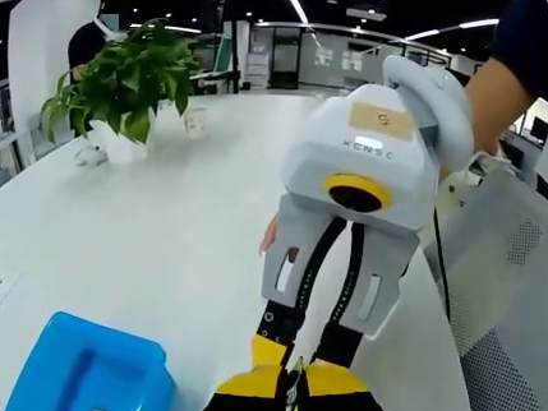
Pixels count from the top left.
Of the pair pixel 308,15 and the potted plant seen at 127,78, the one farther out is pixel 308,15.
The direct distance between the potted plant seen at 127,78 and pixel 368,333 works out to 21.7 inches.
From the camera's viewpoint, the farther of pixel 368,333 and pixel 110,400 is pixel 110,400.
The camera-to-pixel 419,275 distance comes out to 11.4 inches.
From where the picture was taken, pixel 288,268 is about 6.0 inches away.
